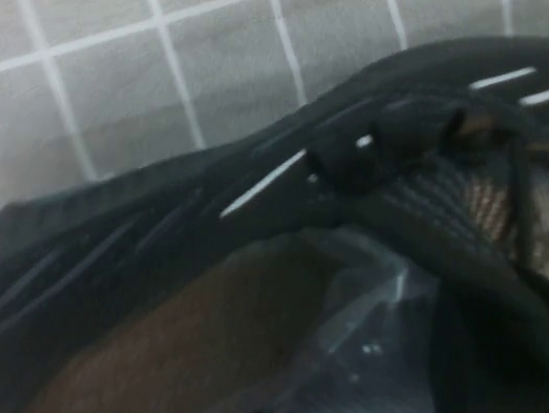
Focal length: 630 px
Find the distance between point (x=123, y=84) and the camera. (in m) Leave out the unit.
0.214
Find the distance between point (x=35, y=155) and the camera. (in m) Leave out the unit.
0.212
How far away from the viewer does point (x=30, y=2) sit (m)? Leave out the unit.
0.205
depth from camera for point (x=459, y=37)
(in m) Leave out the unit.
0.233
In the actual world, point (x=8, y=135) is how far from point (x=459, y=37) (m)? Leave out the unit.
0.162
How far away does point (x=8, y=135) sit from the point where this was shot (m)? Leave out the unit.
0.210
